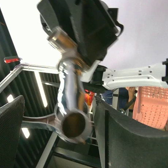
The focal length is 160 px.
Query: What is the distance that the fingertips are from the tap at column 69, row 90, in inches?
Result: 1.7
